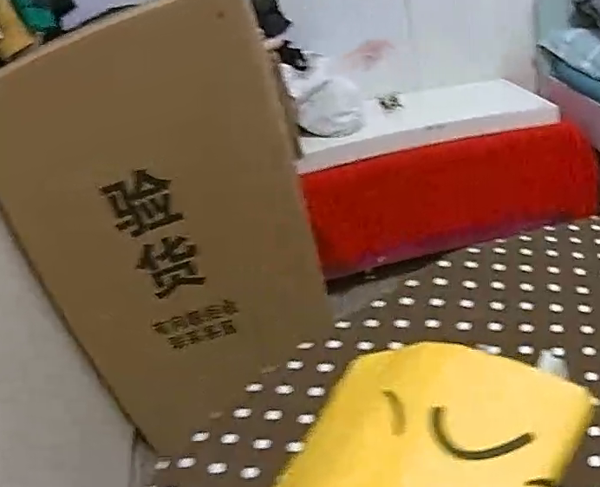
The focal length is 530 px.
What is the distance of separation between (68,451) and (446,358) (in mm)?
812

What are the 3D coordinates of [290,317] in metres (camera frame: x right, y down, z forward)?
(-0.018, 0.129, 0.931)

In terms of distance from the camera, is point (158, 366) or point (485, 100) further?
point (485, 100)

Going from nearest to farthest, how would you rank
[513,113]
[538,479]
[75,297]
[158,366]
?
1. [538,479]
2. [75,297]
3. [158,366]
4. [513,113]

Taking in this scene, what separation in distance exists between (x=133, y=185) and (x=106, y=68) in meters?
0.183

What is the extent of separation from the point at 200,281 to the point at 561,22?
4.081 ft

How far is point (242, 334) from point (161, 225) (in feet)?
0.828

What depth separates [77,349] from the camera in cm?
90.3

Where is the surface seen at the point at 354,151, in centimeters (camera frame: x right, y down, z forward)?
(11.9, -21.4, 121.3)

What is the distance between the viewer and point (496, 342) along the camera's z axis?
0.599 feet

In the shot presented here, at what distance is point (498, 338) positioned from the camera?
0.604 ft

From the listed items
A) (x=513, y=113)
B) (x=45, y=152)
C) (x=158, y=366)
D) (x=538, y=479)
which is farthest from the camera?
(x=513, y=113)

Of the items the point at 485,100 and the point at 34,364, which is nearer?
the point at 34,364

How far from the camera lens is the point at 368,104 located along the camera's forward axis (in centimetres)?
141.0

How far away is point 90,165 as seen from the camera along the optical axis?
737mm

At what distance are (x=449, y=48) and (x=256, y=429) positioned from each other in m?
1.449

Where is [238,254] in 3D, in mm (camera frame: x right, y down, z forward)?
(-98, 16, 859)

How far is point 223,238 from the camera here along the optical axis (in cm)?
83.9

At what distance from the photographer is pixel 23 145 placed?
2.299ft

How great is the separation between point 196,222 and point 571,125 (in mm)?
954

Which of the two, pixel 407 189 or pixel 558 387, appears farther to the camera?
pixel 407 189

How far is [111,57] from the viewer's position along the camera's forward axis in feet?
2.172

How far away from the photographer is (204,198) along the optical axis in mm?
798
